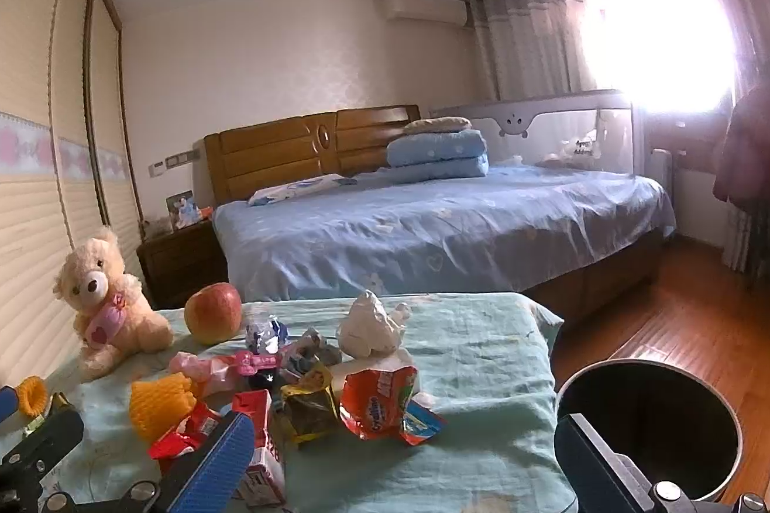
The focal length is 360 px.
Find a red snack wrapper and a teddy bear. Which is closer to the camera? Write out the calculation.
Red snack wrapper: at (373, 400), depth ≈ 26.2 cm
Teddy bear: at (116, 324), depth ≈ 42.0 cm
Depths: 26.2 < 42.0
Answer: red snack wrapper
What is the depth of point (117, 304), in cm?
41.8
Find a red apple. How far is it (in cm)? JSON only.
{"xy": [213, 311], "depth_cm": 45.0}
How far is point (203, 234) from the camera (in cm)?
195.1
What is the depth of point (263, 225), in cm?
105.2
